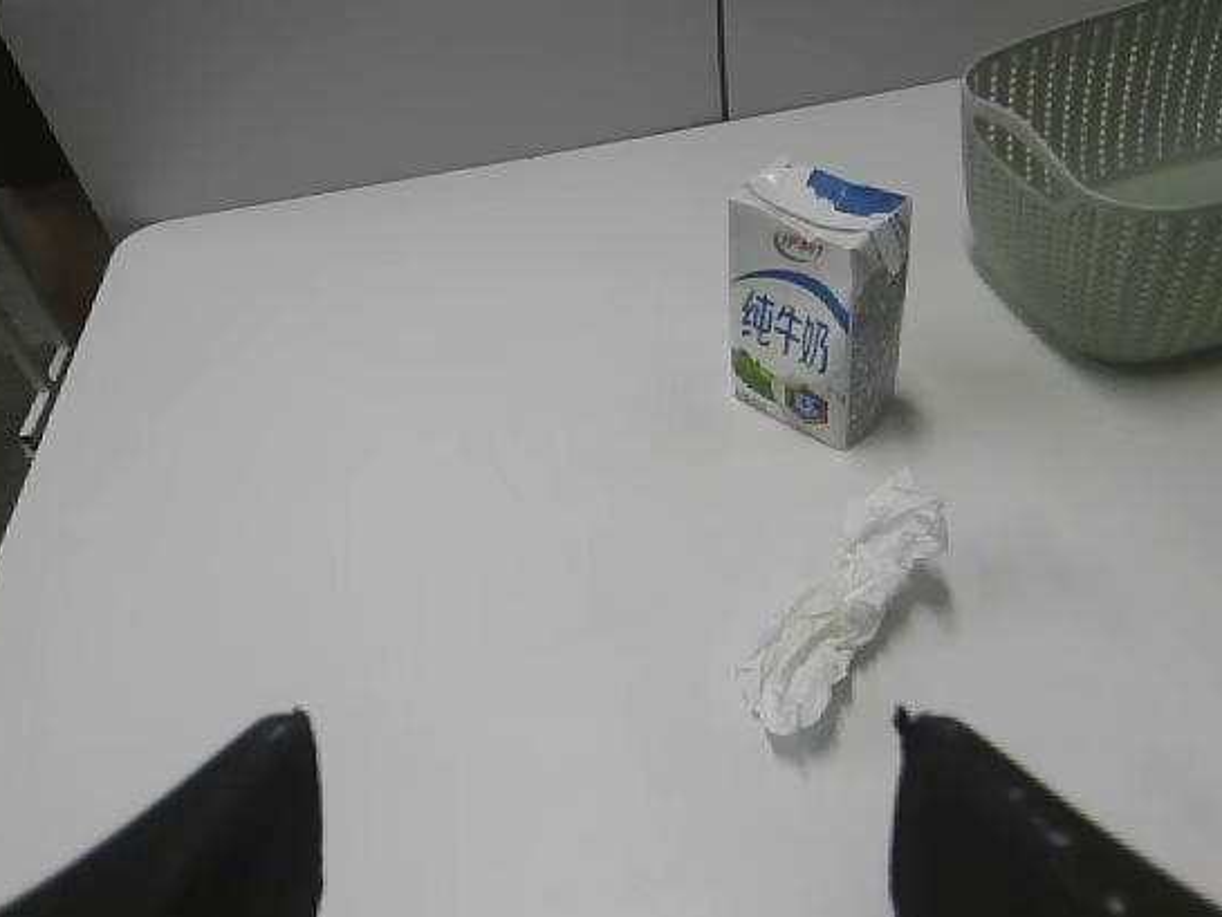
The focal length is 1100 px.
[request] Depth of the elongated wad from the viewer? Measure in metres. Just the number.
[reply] 0.388
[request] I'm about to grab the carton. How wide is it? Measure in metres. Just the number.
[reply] 0.069
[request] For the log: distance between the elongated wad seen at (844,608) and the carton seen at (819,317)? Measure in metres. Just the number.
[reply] 0.116
